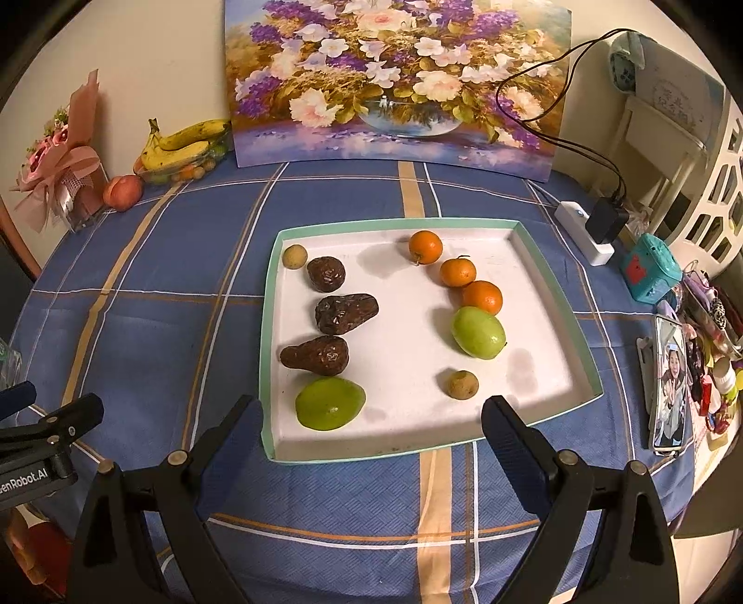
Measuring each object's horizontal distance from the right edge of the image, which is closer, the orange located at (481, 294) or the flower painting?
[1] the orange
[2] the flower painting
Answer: [1]
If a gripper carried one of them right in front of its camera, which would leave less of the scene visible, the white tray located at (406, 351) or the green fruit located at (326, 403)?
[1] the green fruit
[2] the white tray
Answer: [2]
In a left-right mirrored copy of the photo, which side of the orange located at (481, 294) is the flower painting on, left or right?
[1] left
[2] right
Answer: [2]
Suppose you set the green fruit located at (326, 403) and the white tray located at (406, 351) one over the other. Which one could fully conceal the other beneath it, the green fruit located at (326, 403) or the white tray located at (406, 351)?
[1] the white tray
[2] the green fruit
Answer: [1]
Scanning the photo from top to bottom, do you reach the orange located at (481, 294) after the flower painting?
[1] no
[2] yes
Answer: [2]
